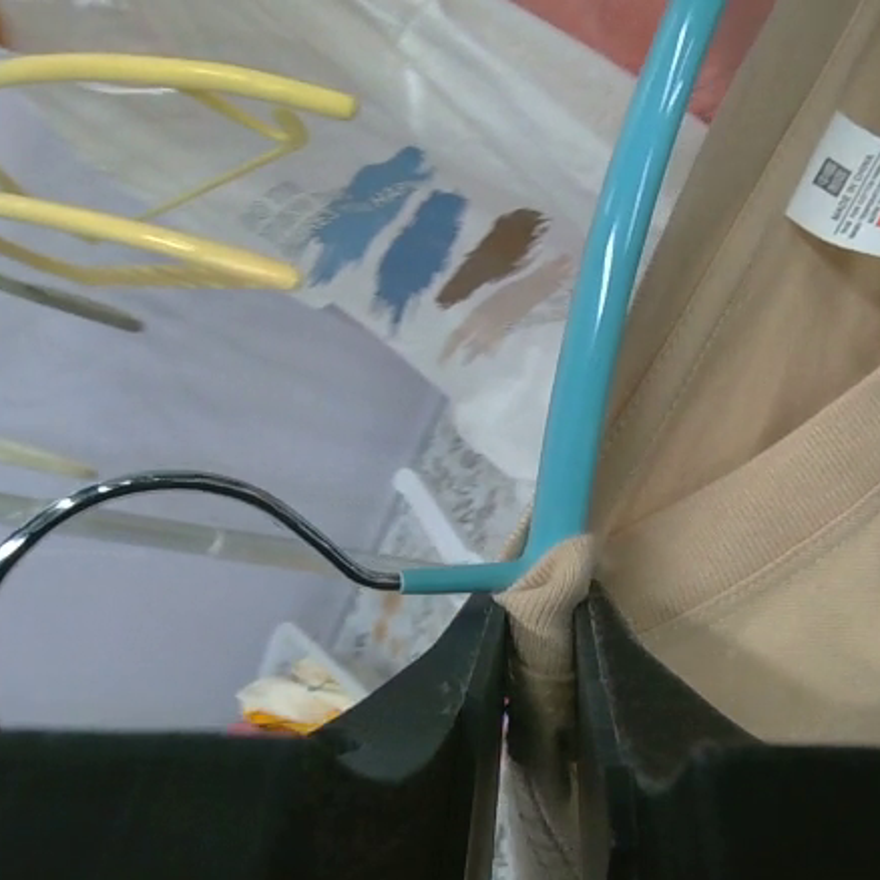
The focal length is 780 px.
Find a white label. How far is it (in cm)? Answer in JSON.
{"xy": [874, 181], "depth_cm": 19.5}
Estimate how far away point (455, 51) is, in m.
0.33
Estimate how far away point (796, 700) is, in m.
0.16
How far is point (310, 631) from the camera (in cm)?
94.9
